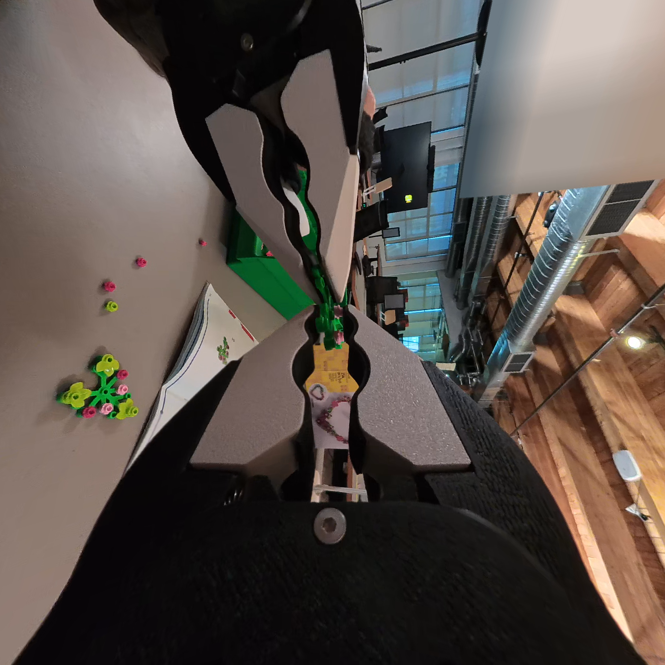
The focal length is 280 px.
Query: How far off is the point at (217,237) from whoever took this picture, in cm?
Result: about 34.0 cm
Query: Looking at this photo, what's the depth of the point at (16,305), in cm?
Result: about 15.5 cm
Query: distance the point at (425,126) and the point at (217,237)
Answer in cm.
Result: about 590.1 cm
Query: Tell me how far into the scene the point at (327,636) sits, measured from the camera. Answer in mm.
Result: about 39 mm
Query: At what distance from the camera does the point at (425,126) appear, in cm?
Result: about 480.8 cm
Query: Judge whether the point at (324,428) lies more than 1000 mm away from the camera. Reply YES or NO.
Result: NO
